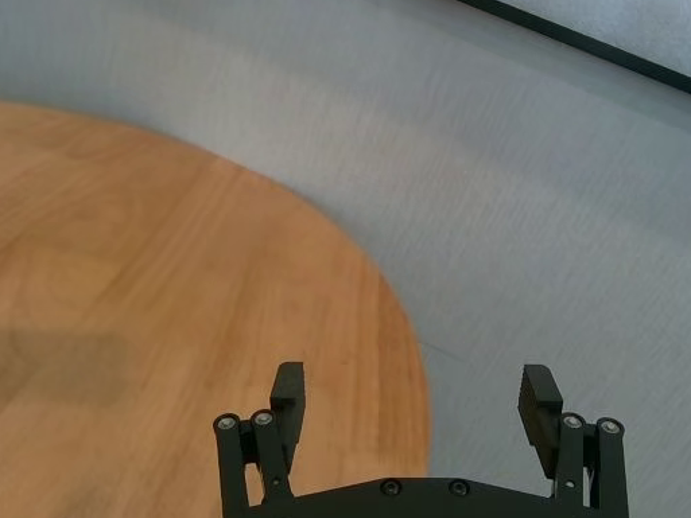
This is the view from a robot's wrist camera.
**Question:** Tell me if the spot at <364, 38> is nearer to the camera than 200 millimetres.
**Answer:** Nope

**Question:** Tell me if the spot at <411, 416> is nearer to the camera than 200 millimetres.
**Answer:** Nope

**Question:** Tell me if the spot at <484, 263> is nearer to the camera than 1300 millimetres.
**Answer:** Yep

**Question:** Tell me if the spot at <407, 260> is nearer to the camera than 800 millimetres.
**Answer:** Yep

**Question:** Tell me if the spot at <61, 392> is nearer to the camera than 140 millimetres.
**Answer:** Nope

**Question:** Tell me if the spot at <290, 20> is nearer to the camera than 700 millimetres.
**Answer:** Yep

